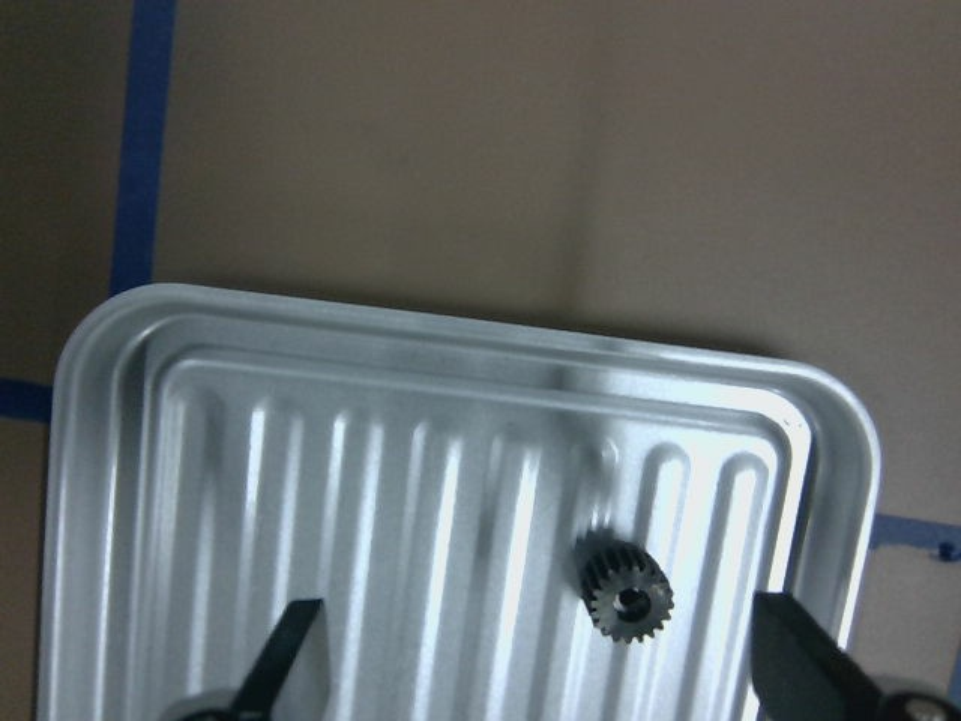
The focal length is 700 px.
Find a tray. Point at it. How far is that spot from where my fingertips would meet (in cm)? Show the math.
Where the fingertips would meet: pixel (534, 612), depth ≈ 16.0 cm
Tray: pixel (259, 451), depth ≈ 18.0 cm
Forward = object depth - fingertip depth = 18.0 - 16.0 = 2.0 cm
Right of the fingertips ≈ -6.9 cm
Down from the fingertips ≈ -3.4 cm
Distance = √(forward² + right² + down²) = √(2.0² + (-6.9)² + (-3.4)²) = 7.9 cm
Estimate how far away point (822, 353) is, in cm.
18.4
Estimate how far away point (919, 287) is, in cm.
18.3
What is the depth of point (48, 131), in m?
0.169
